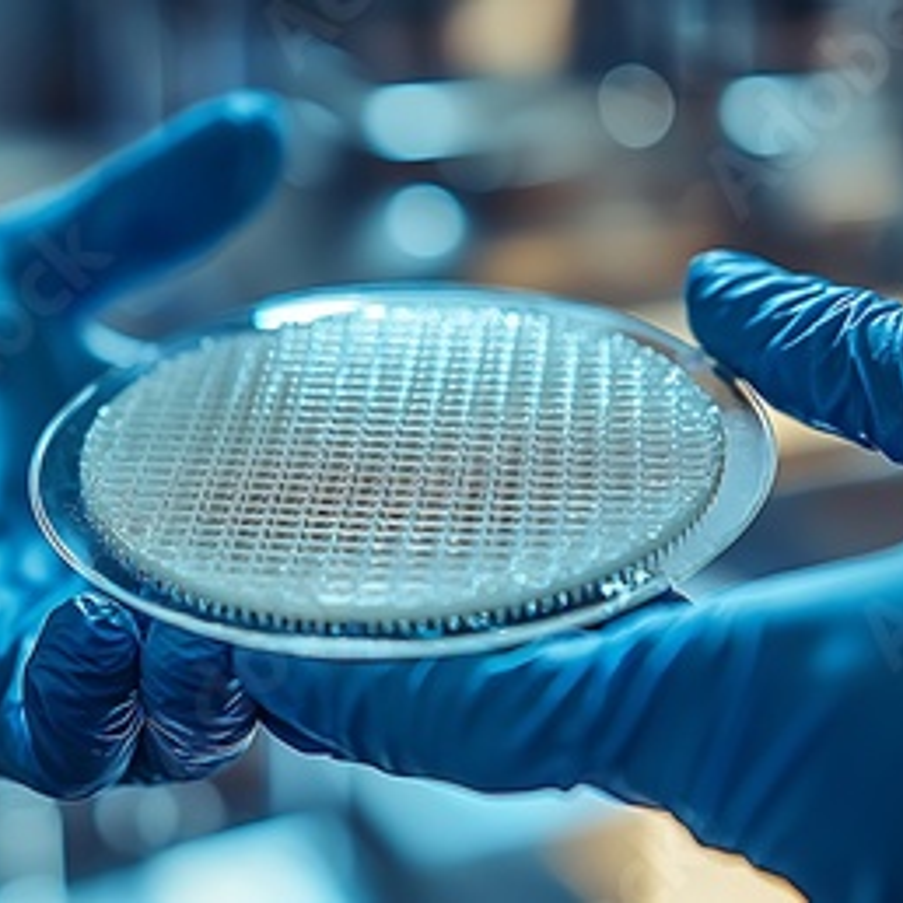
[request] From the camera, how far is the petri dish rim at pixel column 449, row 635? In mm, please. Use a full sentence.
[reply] The estimated depth of the petri dish rim at pixel column 449, row 635 from the camera is 351 mm.
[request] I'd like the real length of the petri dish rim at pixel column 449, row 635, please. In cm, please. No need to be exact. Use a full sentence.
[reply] At its longest, the petri dish rim at pixel column 449, row 635 measures roughly 10 cm.
